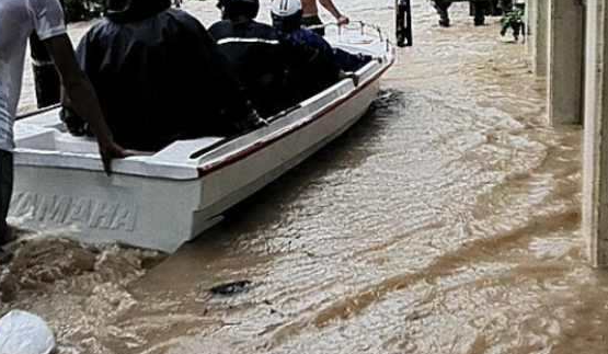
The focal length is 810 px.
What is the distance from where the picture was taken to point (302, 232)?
4487mm

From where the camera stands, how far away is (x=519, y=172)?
5259mm

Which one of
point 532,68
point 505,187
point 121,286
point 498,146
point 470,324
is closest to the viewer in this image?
point 470,324

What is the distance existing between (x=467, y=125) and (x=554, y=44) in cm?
121

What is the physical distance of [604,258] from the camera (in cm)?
324

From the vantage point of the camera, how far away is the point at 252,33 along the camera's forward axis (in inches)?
212

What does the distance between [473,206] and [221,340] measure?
1987 mm

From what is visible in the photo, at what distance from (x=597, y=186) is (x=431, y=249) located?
1072 millimetres

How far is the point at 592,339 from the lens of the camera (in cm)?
287

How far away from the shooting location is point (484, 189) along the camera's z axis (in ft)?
16.3

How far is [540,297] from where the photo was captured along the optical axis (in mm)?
3260

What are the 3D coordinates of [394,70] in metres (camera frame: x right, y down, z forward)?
(1.15, -1.35, 10.20)

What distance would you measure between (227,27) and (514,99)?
11.1 ft

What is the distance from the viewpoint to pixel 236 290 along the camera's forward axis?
12.2 ft

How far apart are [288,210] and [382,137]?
6.49 ft

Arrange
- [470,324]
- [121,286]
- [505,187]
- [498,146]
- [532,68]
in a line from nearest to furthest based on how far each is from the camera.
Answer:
[470,324], [121,286], [505,187], [498,146], [532,68]

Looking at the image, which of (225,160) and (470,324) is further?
(225,160)

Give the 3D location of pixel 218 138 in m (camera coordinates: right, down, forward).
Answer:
(-0.46, -0.21, 4.38)

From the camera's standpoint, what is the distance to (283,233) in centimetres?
450

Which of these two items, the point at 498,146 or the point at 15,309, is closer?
the point at 15,309

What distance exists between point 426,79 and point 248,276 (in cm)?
603

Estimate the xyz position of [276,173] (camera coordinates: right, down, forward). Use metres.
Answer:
(-0.17, -0.02, 5.15)

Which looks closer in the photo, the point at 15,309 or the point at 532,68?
the point at 15,309
